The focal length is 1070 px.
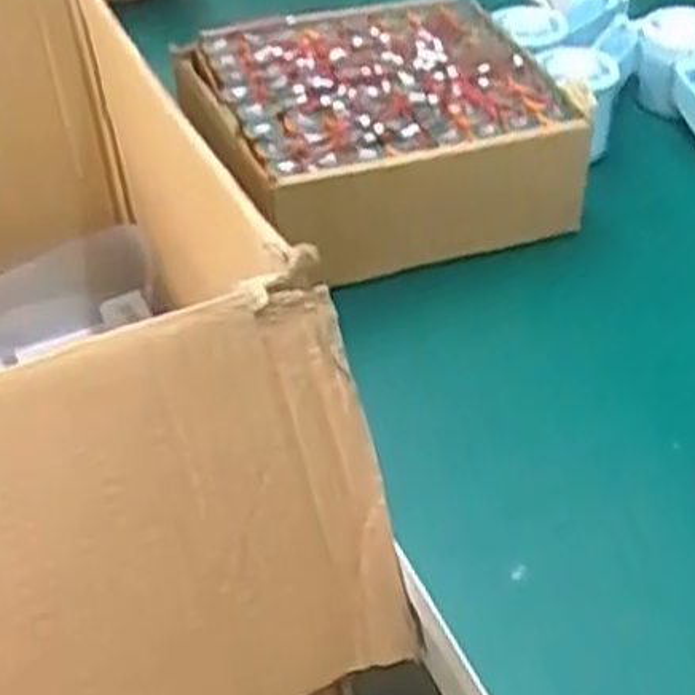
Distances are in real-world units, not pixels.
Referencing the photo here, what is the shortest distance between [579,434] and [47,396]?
1.483 feet

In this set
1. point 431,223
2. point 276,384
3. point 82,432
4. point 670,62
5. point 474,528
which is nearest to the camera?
point 82,432

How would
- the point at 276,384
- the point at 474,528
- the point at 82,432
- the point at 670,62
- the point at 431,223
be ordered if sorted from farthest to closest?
1. the point at 474,528
2. the point at 670,62
3. the point at 431,223
4. the point at 276,384
5. the point at 82,432

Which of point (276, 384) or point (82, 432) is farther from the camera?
point (276, 384)

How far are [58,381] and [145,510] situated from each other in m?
0.07

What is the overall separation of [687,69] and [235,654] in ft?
1.50

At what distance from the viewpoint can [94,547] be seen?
41.6cm

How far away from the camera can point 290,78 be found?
60.7cm

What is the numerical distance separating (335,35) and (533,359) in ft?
0.78

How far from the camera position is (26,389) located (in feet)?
1.21

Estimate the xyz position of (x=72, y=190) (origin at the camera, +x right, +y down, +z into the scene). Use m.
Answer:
(-0.207, -0.119, 0.827)

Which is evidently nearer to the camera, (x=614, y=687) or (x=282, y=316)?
(x=282, y=316)

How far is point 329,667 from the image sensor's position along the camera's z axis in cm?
46.6

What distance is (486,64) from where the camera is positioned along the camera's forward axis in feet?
1.96

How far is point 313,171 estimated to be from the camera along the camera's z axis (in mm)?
545

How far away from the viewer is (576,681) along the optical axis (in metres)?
0.84

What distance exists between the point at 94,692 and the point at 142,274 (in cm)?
39.5

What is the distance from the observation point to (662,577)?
2.609ft

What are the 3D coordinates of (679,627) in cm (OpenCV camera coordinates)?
(25.3, 21.3, 80.7)

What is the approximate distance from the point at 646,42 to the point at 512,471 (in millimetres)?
306

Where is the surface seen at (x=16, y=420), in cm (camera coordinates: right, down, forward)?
(-11.1, 2.4, 37.2)

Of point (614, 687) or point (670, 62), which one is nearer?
point (670, 62)

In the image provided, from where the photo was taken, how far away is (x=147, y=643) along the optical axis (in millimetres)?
439
